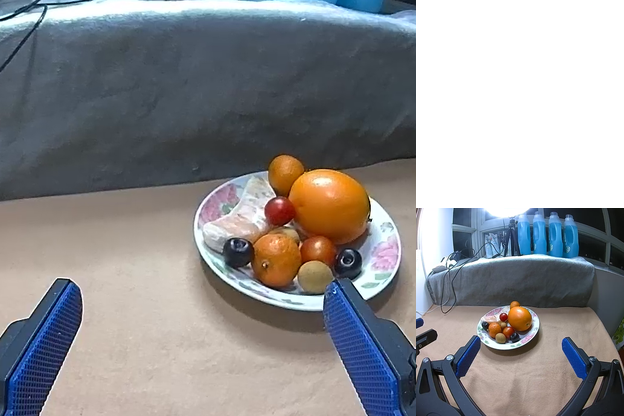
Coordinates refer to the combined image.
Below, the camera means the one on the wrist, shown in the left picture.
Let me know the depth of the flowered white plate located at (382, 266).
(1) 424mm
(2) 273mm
2
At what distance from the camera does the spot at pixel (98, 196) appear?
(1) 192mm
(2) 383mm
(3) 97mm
2
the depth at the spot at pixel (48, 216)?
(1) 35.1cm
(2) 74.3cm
1
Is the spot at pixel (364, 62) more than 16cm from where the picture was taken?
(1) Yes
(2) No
1
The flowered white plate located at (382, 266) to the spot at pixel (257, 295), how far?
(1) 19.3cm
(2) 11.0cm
2
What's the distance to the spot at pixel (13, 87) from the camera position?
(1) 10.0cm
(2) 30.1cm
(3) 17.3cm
2
